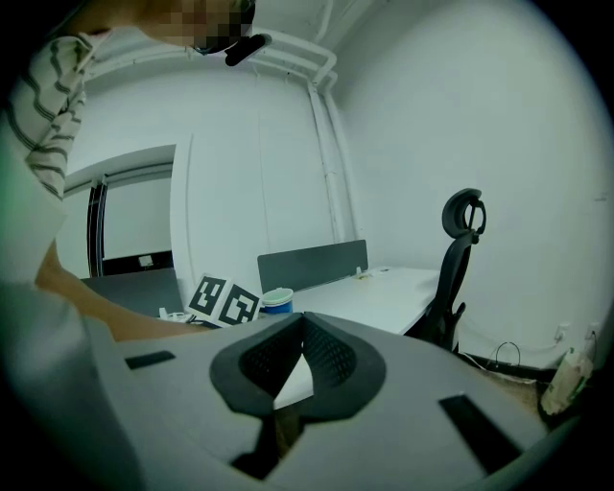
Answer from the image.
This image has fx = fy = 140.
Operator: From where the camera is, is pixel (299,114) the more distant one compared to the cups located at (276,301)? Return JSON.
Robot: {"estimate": true}
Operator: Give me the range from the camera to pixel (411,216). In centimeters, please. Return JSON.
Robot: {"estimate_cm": 88.6}
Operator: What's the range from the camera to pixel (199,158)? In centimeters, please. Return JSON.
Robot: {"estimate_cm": 71.7}
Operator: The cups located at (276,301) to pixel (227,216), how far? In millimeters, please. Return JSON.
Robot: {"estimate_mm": 696}
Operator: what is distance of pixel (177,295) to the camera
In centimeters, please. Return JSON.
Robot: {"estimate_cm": 56.3}
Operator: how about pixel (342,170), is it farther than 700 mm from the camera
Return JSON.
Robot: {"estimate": true}
